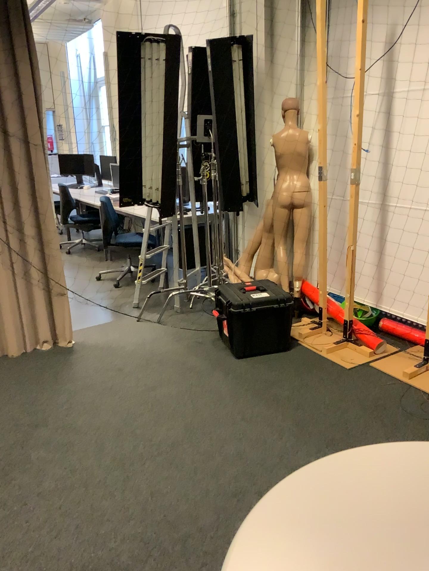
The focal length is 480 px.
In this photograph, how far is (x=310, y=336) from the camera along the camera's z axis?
3494mm

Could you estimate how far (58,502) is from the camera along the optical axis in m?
2.05

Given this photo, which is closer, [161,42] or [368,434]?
[368,434]

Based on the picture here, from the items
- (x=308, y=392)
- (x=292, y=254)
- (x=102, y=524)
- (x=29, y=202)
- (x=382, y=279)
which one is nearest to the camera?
(x=102, y=524)

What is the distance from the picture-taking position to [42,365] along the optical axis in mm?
3291

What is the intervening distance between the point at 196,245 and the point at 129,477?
111 inches

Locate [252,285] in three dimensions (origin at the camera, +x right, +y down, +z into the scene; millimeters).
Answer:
(308, 50, 3760)

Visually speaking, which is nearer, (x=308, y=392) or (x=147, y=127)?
(x=308, y=392)

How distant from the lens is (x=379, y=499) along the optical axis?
3.42 feet

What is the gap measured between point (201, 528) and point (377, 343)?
2.01 m

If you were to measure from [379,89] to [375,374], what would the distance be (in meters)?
1.95

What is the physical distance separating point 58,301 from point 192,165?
172 centimetres

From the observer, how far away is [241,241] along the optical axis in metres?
4.62

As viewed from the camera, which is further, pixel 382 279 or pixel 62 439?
pixel 382 279

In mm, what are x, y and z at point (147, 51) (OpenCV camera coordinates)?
(-486, -1680, 3496)

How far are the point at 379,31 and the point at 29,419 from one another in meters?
3.33

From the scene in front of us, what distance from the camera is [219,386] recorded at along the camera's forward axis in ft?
9.75

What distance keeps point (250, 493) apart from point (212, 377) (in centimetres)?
107

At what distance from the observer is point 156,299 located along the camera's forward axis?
448 centimetres

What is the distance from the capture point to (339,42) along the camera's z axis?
11.6 ft

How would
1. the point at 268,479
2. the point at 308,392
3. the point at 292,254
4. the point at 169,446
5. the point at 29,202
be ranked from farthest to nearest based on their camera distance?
the point at 292,254
the point at 29,202
the point at 308,392
the point at 169,446
the point at 268,479

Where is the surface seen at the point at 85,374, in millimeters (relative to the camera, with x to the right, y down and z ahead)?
(-852, 633, 3145)

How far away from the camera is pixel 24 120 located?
3211mm
